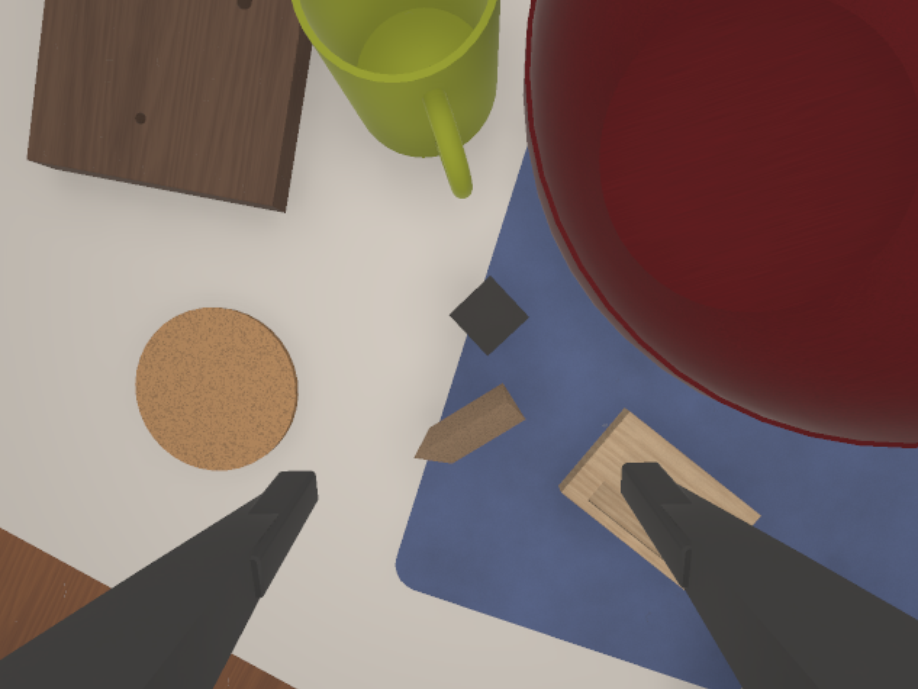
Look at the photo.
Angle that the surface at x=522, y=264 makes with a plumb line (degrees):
90 deg
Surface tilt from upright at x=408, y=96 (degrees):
0 deg
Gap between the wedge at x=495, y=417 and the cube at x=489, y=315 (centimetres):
2.0 cm
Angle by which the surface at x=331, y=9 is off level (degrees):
90 deg
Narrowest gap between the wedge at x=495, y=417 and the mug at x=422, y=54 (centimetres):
9.5 cm
